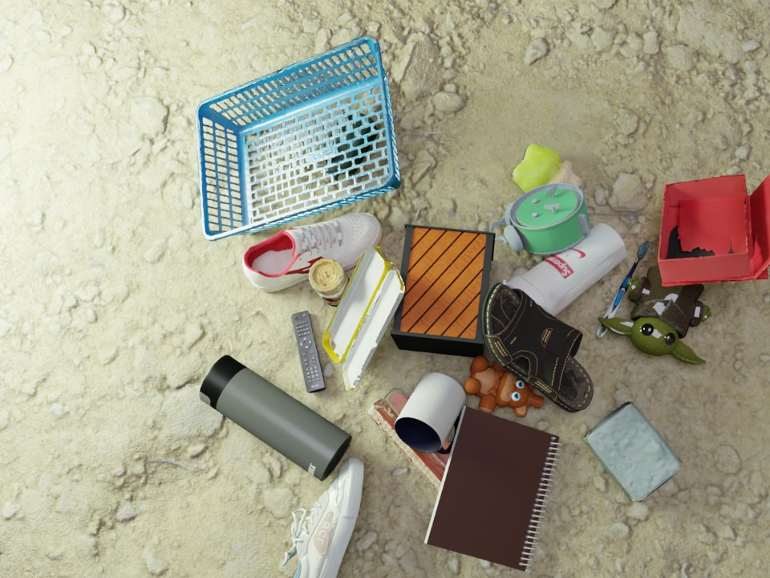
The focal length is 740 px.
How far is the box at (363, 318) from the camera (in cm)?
114.3
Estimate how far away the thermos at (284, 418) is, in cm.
115.8
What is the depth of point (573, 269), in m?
1.15
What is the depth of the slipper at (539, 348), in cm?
110.8
